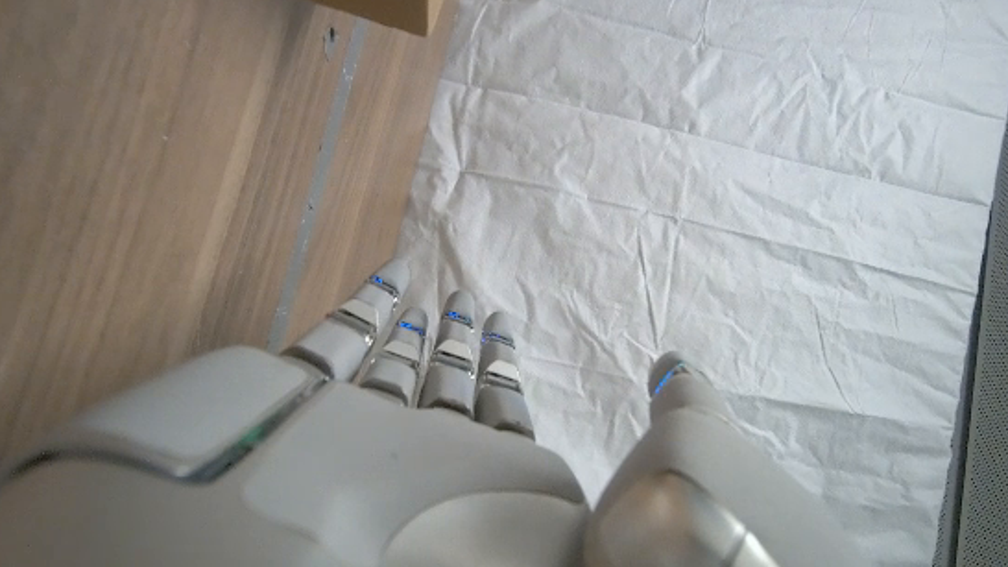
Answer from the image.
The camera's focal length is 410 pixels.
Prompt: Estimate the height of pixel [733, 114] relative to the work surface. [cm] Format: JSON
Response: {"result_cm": 40.2}

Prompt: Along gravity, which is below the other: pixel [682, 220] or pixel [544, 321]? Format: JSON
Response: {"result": "pixel [544, 321]"}

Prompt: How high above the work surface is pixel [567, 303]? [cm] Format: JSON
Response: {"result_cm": 22.9}

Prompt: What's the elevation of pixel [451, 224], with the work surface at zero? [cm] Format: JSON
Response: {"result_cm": 6.3}

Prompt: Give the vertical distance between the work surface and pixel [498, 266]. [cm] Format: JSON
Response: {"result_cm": 13.1}

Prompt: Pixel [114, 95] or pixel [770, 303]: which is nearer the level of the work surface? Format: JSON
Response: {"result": "pixel [114, 95]"}

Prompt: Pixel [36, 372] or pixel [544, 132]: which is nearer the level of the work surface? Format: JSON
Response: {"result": "pixel [36, 372]"}

